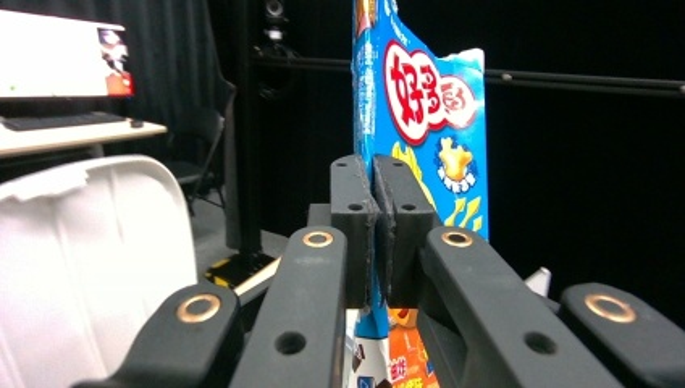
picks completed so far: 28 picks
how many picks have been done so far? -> 28 picks
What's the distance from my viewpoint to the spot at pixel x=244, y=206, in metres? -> 1.624 m.
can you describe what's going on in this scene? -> a dark gripper with brass-coloured rings is holding up a blue snack package with chinese writing on it. behind it there are black curtains, and on the left there's a desk with a bright monitor and a keyboard. a white rounded object sits in front of the desk.
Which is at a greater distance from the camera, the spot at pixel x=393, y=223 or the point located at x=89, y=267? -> I'd go with the point located at x=89, y=267.
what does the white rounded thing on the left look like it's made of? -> smooth white plastic
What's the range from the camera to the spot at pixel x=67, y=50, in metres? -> I'd estimate 1.713 m.
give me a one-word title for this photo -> grip
